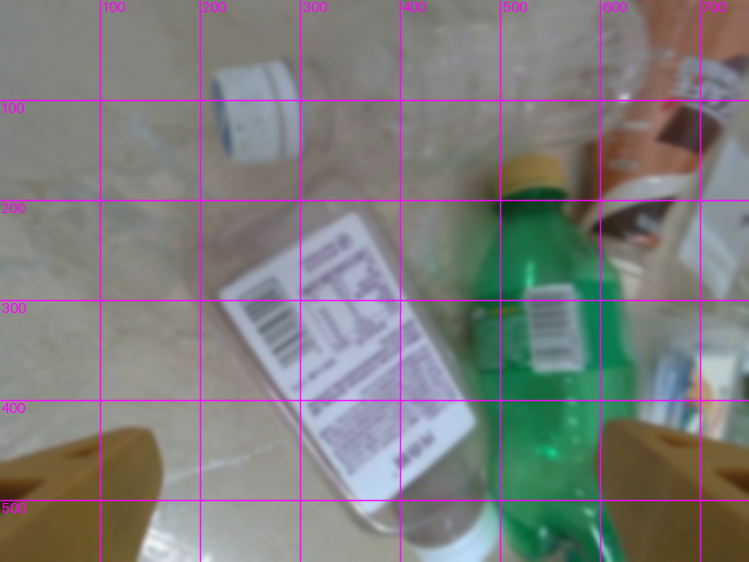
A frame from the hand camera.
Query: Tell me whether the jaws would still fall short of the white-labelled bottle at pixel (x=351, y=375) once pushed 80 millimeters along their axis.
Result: No
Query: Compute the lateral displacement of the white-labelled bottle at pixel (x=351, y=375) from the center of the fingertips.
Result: 7 millimeters left
